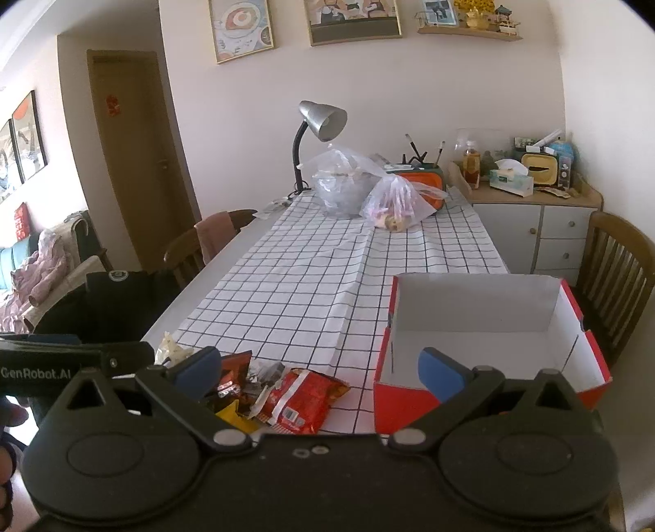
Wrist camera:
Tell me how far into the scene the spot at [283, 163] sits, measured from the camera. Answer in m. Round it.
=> 1.29 metres.
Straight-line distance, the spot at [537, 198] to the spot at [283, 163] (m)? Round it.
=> Approximately 1.06 metres.
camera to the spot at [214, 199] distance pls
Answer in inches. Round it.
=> About 57 inches.
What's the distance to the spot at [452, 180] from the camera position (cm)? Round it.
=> I'd say 110 centimetres.
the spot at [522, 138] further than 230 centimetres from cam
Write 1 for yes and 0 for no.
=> 0
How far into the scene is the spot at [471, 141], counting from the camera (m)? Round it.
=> 0.93 metres from the camera.
